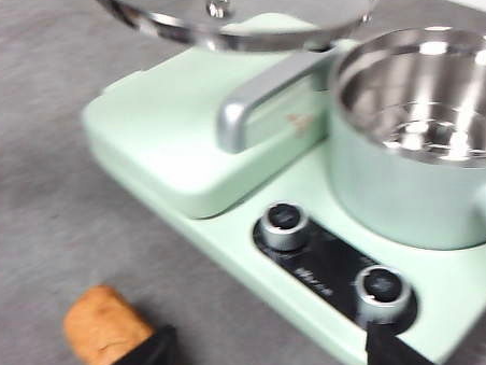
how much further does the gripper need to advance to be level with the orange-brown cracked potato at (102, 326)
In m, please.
In the pointing direction, the distance still to close between the jaws and the orange-brown cracked potato at (102, 326) is 0.174 meters.
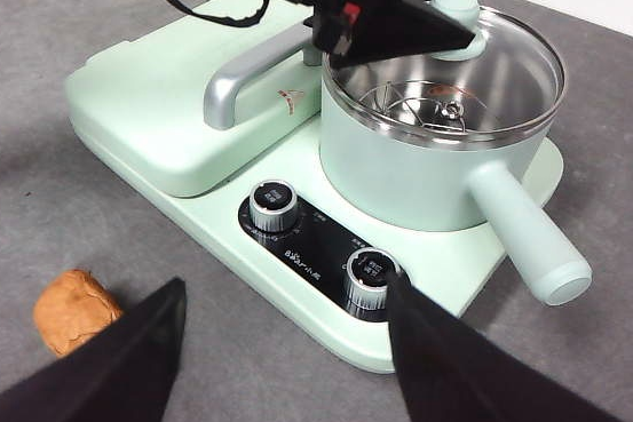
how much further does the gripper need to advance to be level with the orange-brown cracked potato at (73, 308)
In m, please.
In the pointing direction, the distance still to close between the jaws and the orange-brown cracked potato at (73, 308) is 0.169 meters.
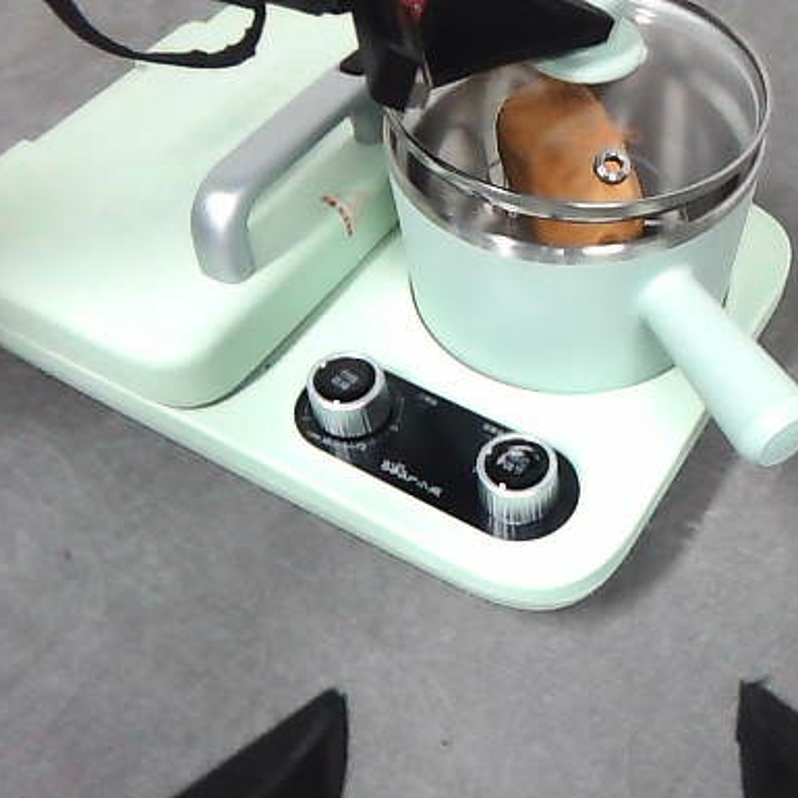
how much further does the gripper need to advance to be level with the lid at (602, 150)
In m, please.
In the pointing direction, the distance still to close between the jaws and the lid at (602, 150) is 0.295 meters.
